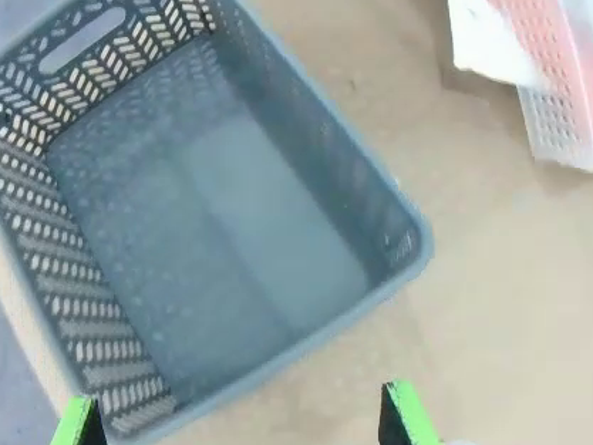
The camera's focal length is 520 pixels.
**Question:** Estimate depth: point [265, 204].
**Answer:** It's about 41.3 cm away.

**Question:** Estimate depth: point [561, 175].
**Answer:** It's about 39.3 cm away.

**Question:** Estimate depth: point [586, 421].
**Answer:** It's about 35.0 cm away.

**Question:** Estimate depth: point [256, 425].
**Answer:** It's about 37.9 cm away.

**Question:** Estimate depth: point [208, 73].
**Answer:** It's about 44.2 cm away.

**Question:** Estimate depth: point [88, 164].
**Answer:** It's about 43.5 cm away.

